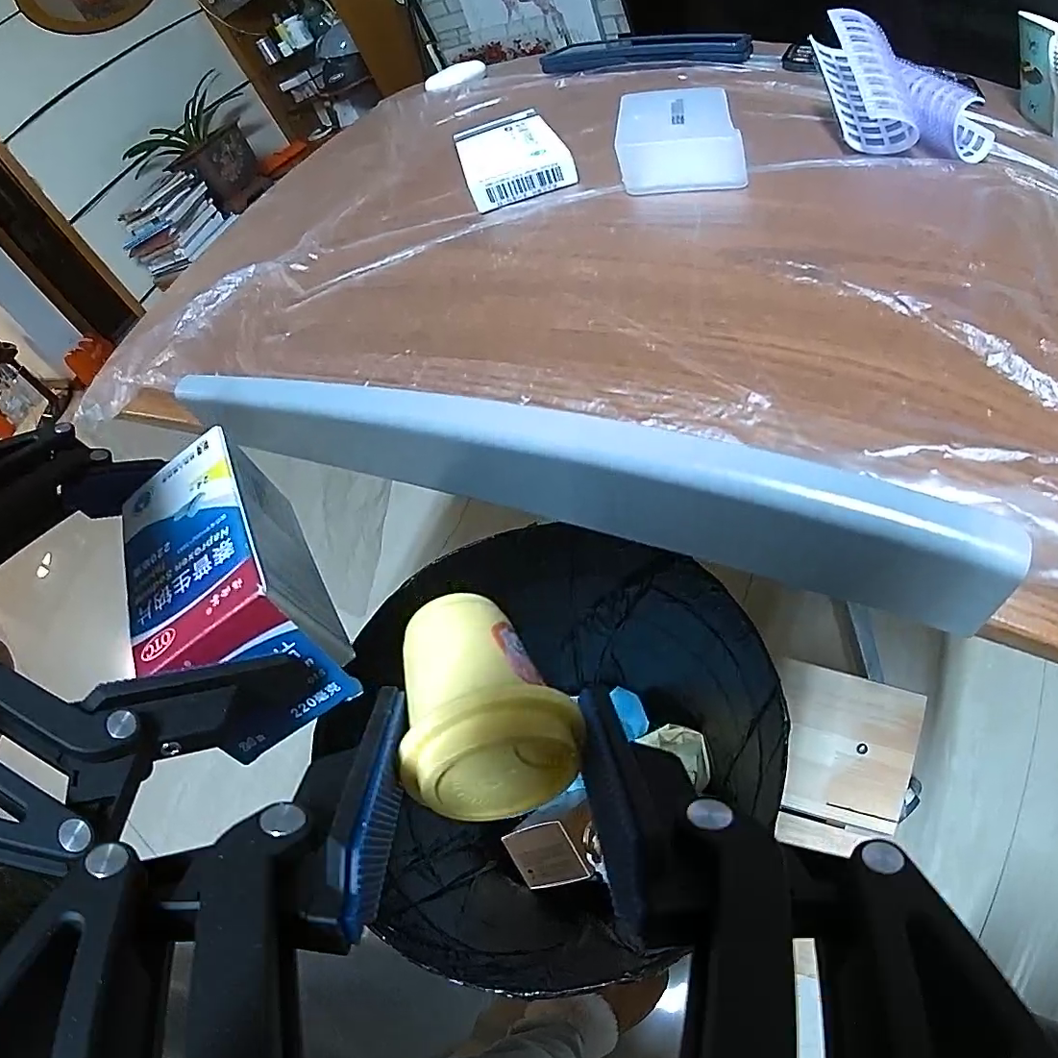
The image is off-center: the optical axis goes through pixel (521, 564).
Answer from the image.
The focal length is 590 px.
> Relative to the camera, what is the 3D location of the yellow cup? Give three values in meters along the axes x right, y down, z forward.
(-0.002, 0.025, 0.097)
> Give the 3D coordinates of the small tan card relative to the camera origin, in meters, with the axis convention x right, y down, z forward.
(0.034, 0.189, 0.359)
